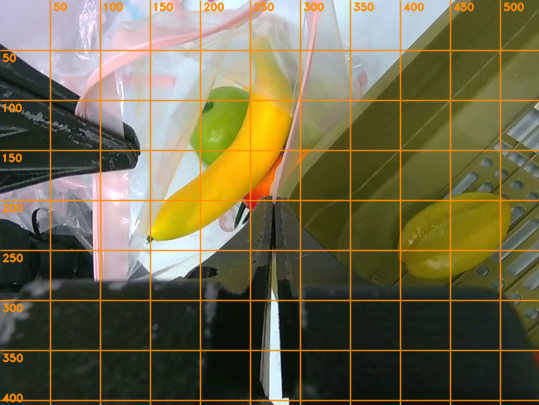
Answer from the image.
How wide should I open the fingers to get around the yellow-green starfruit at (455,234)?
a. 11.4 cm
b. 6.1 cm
b.

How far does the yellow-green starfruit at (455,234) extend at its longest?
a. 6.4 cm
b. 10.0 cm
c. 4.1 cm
b.

